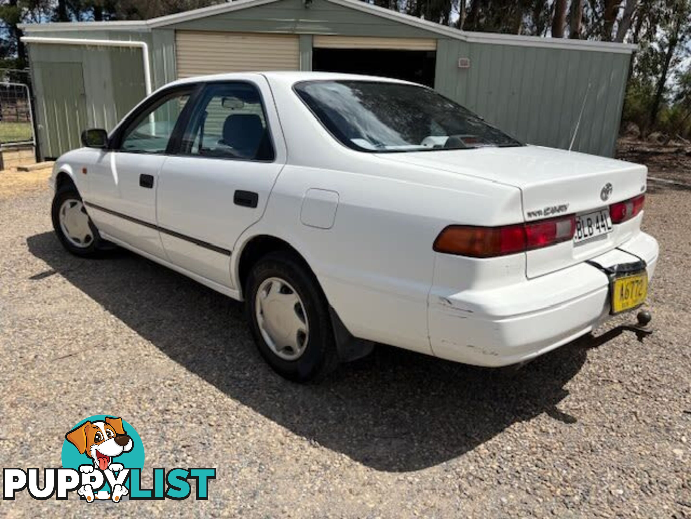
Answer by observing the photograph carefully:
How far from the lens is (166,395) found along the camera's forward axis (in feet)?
9.91

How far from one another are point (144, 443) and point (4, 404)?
0.85 meters

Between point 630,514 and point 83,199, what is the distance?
14.6ft

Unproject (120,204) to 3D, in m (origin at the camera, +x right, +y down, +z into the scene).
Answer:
(-1.66, -0.41, 4.30)

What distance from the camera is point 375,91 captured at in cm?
346

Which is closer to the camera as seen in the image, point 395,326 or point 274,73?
point 395,326

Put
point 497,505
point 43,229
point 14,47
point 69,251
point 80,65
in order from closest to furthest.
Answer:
point 497,505
point 69,251
point 43,229
point 80,65
point 14,47

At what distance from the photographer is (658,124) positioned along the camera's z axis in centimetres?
1922

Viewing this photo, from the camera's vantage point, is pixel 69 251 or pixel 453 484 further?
pixel 69 251

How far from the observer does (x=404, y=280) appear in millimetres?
2449

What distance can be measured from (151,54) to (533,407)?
10636 millimetres

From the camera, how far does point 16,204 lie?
7.96 meters

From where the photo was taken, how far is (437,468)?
2.52m

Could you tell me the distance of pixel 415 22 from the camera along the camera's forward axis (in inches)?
443

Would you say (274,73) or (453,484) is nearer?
(453,484)

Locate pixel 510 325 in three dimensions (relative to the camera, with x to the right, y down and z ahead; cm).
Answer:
(65, 26, 229)

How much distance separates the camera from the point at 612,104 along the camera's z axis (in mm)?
11977

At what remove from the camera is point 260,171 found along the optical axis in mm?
3088

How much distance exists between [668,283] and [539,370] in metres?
2.31

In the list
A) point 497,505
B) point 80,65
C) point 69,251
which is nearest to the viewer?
point 497,505

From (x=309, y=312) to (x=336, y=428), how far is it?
1.88 ft

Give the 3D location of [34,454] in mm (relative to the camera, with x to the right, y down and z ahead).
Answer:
(-1356, 850, 2535)

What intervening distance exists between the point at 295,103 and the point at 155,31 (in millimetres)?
9458
